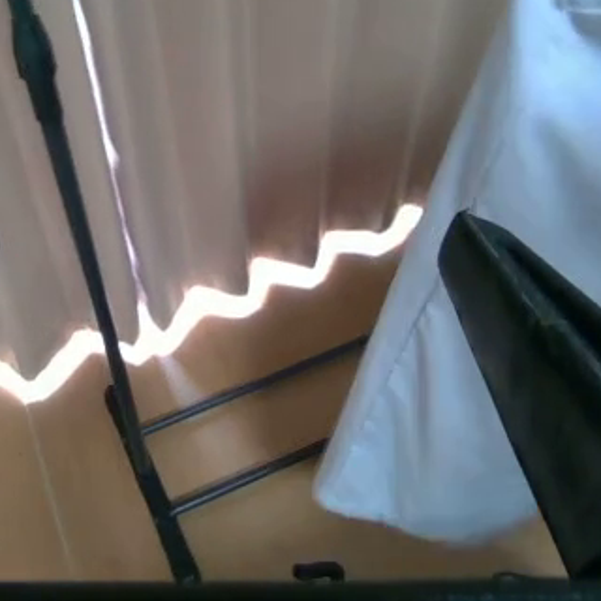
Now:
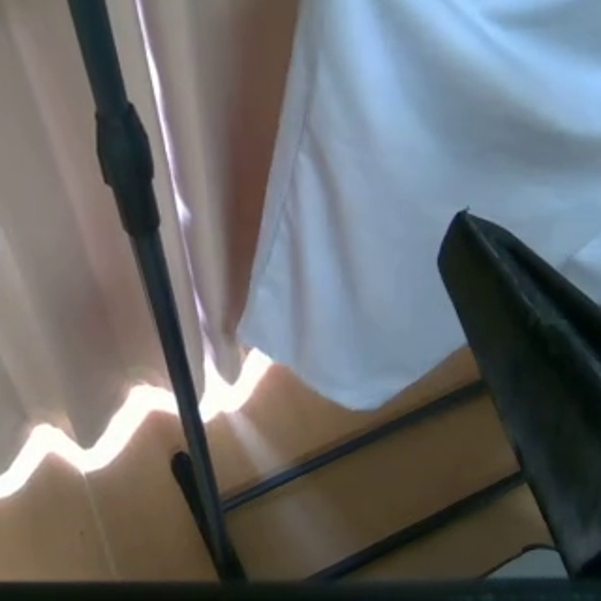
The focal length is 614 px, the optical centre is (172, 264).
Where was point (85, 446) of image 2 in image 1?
[28, 378]
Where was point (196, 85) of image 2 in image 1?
[115, 43]
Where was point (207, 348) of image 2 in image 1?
[141, 296]
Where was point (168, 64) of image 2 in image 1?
[90, 23]
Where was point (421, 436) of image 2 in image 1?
[325, 375]
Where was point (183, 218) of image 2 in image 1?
[109, 162]
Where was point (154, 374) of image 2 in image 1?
[92, 315]
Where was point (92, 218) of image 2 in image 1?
[32, 158]
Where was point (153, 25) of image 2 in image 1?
out of view
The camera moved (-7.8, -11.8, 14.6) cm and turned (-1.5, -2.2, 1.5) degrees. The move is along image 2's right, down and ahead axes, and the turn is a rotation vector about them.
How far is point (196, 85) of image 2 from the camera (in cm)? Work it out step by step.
Same point in image 1: (115, 43)
Lens distortion: small
Without the rotation = (115, 43) rotated by (1.5, 2.2, -1.5) degrees = (132, 27)
Disparity in x = 132 - 196 = -64 px
Pixels from centre = 132 - 172 = -40 px
Depth = (focal length * move right - pixels from centre * move ahead) / disparity = (614 * (-7.8) - (-40) * 14.6) / (-64) = (-4789.2 - (-584)) / (-64) = -4205.2 / (-64) = 65.7 cm
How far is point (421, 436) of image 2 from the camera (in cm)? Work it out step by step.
Same point in image 1: (325, 375)
Lens distortion: small
Without the rotation = (325, 375) rotated by (1.5, 2.2, -1.5) degrees = (352, 355)
Disparity in y = 355 - 436 = -81 px
Pixels from centre = 355 - 264 = 91 px
Depth = (focal length * move down - pixels from centre * move ahead) / disparity = (614 * (-11.8) - 91 * 14.6) / (-81) = (-7245.2 - 1328.6) / (-81) = -8573.8 / (-81) = 105.8 cm
